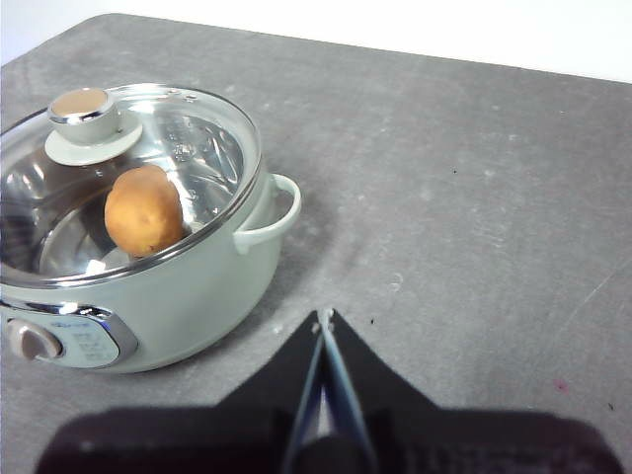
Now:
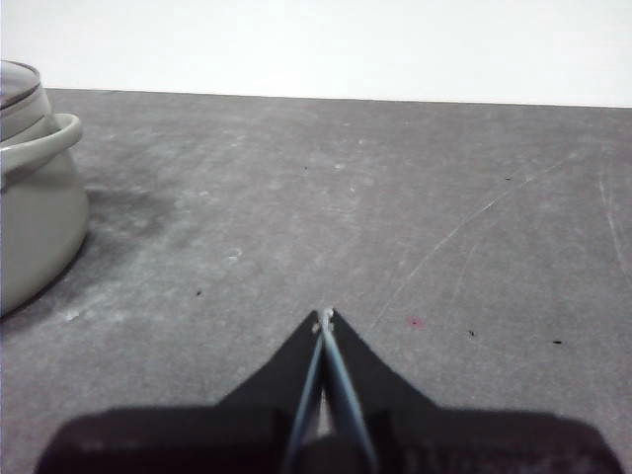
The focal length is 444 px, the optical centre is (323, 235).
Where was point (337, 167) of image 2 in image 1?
[486, 174]
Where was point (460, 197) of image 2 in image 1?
[614, 234]
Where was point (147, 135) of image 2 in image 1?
[298, 108]
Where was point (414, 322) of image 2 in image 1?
[560, 386]
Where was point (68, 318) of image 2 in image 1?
[275, 331]
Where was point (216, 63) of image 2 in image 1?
[361, 14]
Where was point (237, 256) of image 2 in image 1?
[399, 283]
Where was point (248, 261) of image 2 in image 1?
[409, 290]
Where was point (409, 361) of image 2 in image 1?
hidden
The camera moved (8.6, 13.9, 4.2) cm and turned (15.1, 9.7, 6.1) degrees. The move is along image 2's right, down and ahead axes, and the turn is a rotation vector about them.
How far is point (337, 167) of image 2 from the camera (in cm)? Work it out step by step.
Same point in image 1: (486, 174)
Lens distortion: small
Corrected for the turn = (486, 174) rotated by (-15.1, -9.7, -6.1) degrees = (403, 280)
Disparity in y = 280 - 167 = 113 px
Pixels from centre = 280 - 235 = 45 px
Depth = (focal length * move down - pixels from centre * move ahead) / disparity = (444 * 13.9 - 45 * 4.2) / 113 = (6171.6 - 189) / 113 = 5982.6 / 113 = 52.9 cm
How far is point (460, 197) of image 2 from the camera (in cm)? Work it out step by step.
Same point in image 1: (614, 234)
Lens distortion: small
Corrected for the turn = (614, 234) rotated by (-15.1, -9.7, -6.1) degrees = (526, 323)
Disparity in y = 323 - 197 = 126 px
Pixels from centre = 323 - 235 = 88 px
Depth = (focal length * move down - pixels from centre * move ahead) / disparity = (444 * 13.9 - 88 * 4.2) / 126 = (6171.6 - 369.6) / 126 = 5802 / 126 = 46.0 cm
